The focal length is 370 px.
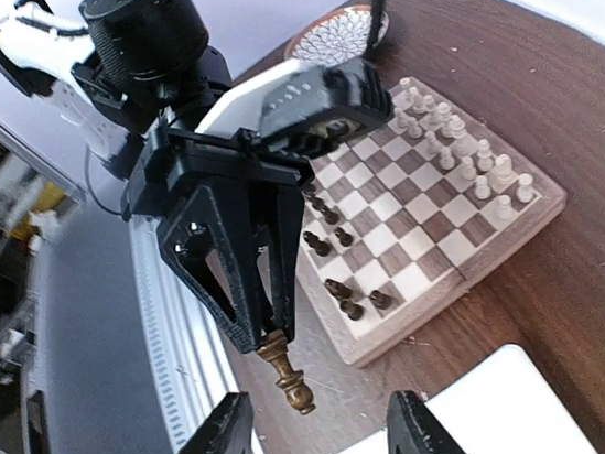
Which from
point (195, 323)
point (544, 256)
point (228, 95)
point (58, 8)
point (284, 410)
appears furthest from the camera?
point (58, 8)

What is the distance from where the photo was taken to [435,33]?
55.9cm

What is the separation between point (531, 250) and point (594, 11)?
0.418 m

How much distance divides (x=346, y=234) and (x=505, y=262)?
0.174m

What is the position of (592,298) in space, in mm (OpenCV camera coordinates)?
(277, 72, 281)

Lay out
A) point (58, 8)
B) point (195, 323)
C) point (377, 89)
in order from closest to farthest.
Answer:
point (377, 89), point (195, 323), point (58, 8)

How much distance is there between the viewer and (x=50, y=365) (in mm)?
617

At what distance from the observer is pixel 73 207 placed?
0.883m

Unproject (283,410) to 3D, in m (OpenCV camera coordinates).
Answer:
(-0.022, 0.202, 0.379)

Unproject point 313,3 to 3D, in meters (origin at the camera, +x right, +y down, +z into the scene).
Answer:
(0.023, -0.529, 0.782)

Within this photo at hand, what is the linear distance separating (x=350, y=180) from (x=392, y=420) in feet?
1.262

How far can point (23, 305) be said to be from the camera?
75.4cm

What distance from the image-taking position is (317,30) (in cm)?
68.6

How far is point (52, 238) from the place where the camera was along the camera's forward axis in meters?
0.866

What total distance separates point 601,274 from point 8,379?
1171 millimetres

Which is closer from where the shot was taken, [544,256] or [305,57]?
[544,256]

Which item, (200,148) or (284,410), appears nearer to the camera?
(200,148)

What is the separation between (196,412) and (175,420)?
0.038 m

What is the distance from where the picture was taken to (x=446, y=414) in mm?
299

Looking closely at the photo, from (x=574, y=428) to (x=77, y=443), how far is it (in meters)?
0.687

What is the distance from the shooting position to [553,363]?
0.275 meters

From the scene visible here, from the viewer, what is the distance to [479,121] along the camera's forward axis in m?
0.434

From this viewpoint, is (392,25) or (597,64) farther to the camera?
(392,25)
